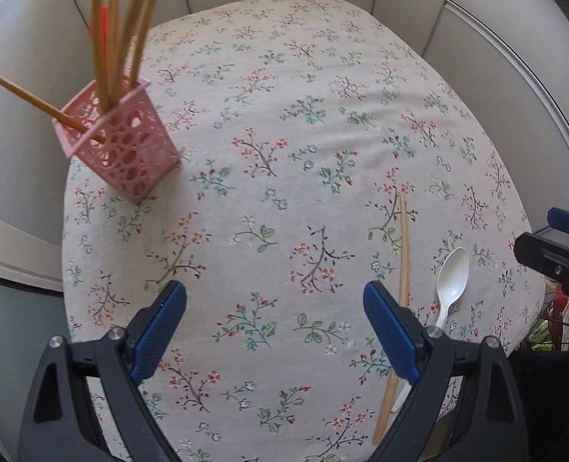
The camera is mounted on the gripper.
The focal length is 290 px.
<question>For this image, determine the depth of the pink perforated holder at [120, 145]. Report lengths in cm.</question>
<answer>13.9</answer>
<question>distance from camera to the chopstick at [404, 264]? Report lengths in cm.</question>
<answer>19.3</answer>
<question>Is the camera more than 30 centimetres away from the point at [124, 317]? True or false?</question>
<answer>False.</answer>
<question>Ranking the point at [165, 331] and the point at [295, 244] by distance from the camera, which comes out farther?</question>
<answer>point at [295, 244]</answer>
